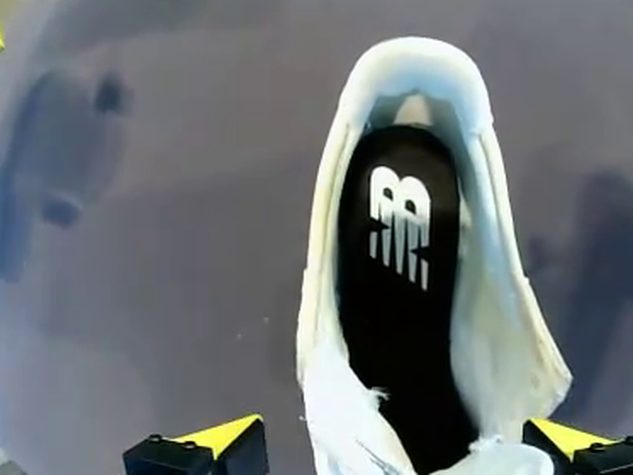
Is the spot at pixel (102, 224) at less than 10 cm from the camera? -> Nope.
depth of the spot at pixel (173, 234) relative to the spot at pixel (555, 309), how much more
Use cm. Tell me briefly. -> Just about 5 cm.
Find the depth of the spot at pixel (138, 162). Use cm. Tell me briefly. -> The depth is 25 cm.
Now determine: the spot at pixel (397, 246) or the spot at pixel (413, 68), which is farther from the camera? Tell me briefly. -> That would be the spot at pixel (397, 246).
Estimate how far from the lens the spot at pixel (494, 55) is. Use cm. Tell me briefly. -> The depth is 21 cm.
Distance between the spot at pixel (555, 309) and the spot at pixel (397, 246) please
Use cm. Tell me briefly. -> Close to 12 cm.
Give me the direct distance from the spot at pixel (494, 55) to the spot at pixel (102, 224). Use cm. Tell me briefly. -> Around 32 cm.
